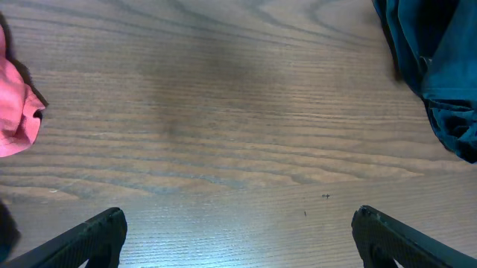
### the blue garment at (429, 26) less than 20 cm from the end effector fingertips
no

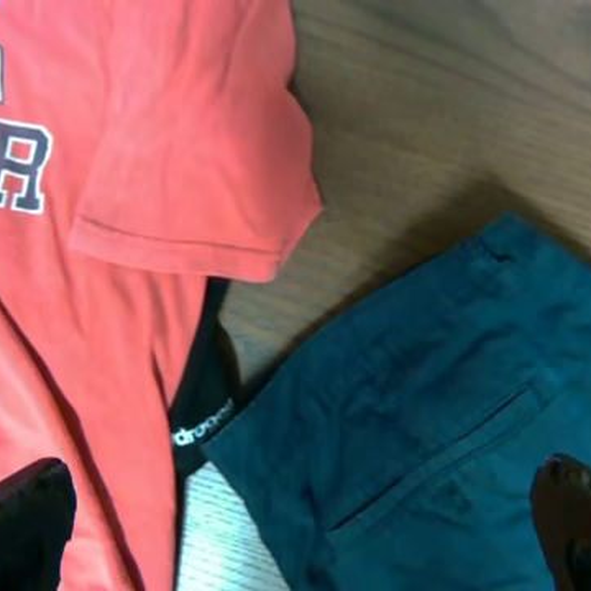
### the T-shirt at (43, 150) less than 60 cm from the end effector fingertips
yes

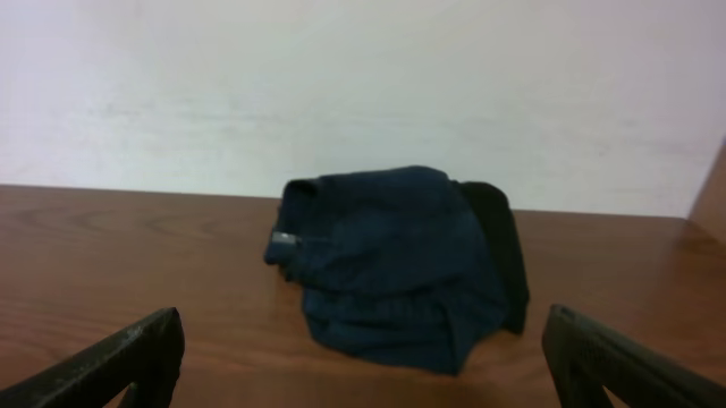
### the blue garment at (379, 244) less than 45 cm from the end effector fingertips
yes

